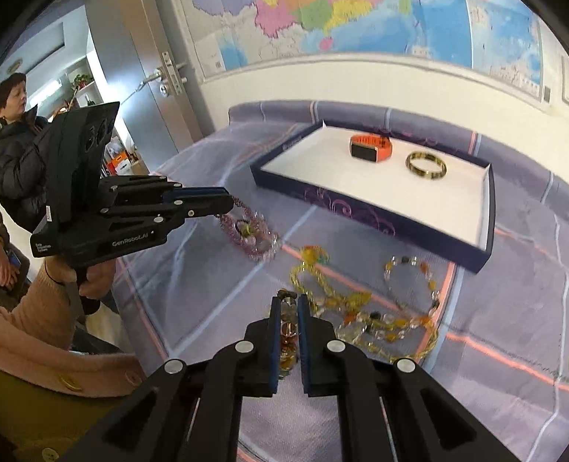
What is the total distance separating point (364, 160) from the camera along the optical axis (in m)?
0.304

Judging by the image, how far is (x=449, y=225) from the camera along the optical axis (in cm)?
19.6

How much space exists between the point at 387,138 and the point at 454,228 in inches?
7.37

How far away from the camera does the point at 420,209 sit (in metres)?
0.220

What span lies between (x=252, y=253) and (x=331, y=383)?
0.575 feet

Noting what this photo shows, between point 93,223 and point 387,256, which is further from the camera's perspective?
point 387,256

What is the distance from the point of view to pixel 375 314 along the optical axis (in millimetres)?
156

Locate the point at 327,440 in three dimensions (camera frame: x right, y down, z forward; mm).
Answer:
(28, 135, 97)

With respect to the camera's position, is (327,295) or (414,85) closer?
(327,295)

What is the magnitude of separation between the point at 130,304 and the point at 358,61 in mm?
532

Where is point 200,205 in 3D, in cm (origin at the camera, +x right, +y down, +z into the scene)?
(-6.8, -2.2, 17.4)

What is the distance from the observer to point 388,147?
0.290m

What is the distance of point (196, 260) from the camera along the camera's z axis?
238mm

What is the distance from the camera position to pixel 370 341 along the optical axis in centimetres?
14.3

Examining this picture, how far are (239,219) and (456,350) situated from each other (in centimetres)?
21.6

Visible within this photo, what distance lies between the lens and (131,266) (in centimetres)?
25.6

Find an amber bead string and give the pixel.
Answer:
(364, 316)

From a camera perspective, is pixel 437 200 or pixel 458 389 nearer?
pixel 458 389
